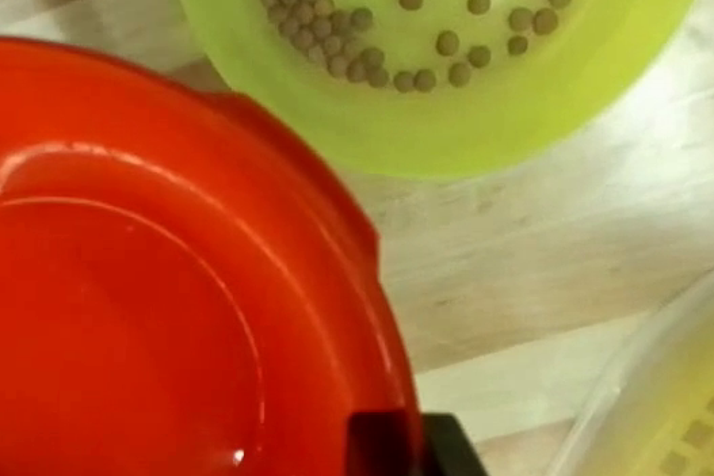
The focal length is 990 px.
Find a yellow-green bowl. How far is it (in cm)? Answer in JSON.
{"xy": [451, 129], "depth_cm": 24.9}
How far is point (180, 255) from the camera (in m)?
0.206
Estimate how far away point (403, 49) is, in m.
0.262
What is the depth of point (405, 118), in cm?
25.6
